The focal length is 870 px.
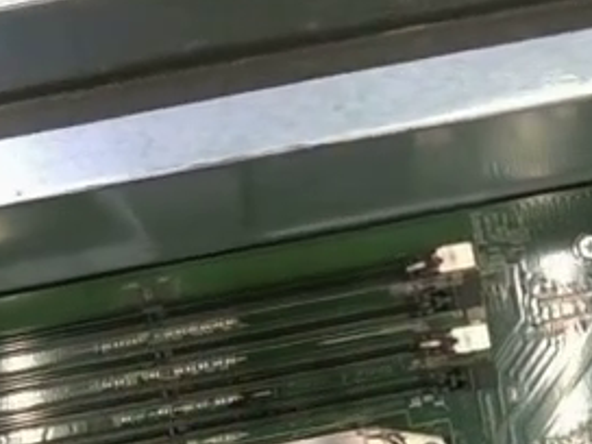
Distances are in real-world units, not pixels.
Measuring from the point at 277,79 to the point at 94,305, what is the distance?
0.504 ft

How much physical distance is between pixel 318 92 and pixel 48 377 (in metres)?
0.161

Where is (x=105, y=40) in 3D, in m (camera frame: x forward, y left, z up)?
(0.086, 0.019, 0.018)

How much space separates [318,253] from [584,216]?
0.073 m

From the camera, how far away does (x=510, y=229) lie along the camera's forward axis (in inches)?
9.42

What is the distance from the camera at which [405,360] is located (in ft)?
0.753

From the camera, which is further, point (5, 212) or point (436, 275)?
point (436, 275)

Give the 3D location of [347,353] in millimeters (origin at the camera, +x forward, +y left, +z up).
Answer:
(229, -13, -35)

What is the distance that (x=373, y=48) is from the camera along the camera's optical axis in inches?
3.49

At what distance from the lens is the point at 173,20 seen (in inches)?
3.41

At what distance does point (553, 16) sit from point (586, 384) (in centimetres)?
16.7

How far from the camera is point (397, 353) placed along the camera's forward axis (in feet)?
0.752

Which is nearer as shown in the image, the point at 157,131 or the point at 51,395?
the point at 157,131

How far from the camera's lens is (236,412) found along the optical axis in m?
0.226

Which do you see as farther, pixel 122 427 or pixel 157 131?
pixel 122 427

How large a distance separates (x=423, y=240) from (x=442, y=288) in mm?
16

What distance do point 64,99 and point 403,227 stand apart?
0.155 m

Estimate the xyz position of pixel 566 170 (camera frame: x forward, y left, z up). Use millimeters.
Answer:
(214, -64, 11)

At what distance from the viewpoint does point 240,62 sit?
88mm

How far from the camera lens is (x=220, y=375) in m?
0.227

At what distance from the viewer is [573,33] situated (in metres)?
0.090
